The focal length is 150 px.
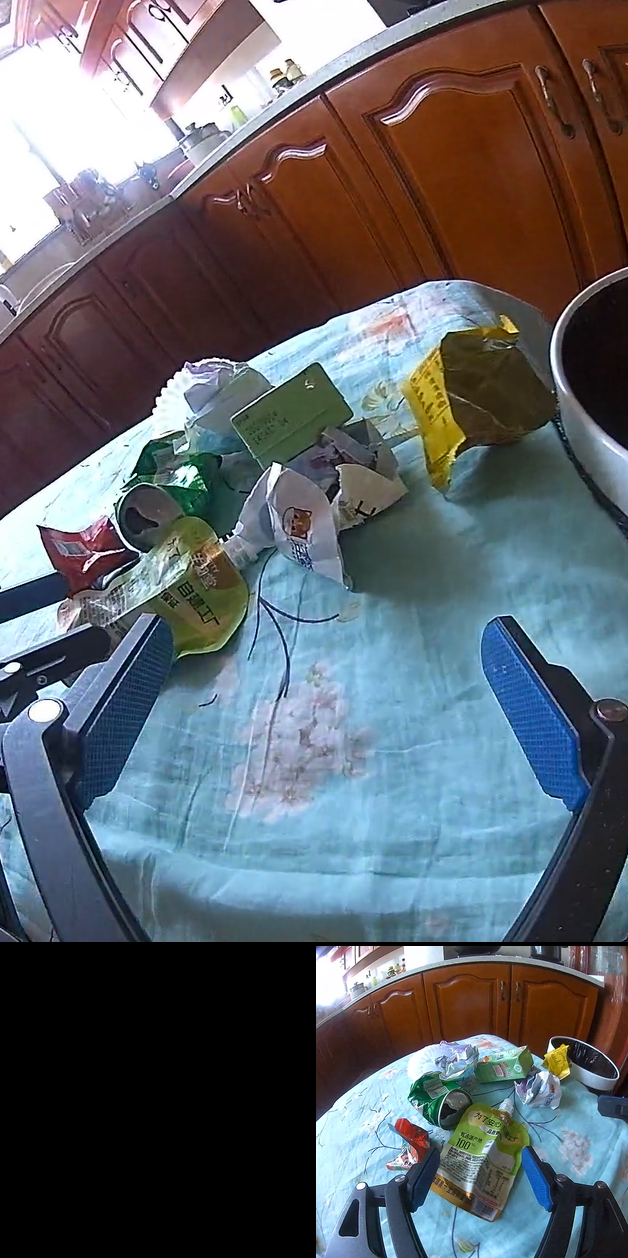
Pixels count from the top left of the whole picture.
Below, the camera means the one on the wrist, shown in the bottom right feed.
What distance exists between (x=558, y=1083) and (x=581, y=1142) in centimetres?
9.2

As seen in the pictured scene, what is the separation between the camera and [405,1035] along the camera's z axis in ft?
2.978

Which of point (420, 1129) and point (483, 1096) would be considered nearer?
point (420, 1129)

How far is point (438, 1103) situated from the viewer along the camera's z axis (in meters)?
0.170

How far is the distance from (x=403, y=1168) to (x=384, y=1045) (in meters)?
1.175

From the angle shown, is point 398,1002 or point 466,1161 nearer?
point 466,1161

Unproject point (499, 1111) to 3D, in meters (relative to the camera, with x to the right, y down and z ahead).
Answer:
(0.036, 0.012, 0.198)

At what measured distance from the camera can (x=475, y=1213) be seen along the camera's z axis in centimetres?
11.2

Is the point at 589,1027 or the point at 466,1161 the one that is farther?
the point at 589,1027

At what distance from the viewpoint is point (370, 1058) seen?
1134 millimetres

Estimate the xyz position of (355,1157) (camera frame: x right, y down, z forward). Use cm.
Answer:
(-18.8, 8.4, 17.6)

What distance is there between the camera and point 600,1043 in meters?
0.571

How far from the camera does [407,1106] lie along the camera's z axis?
0.784ft

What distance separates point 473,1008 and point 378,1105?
0.697 m

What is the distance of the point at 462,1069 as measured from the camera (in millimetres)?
220

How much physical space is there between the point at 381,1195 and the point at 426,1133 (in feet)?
0.394

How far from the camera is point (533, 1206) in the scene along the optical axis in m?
0.123
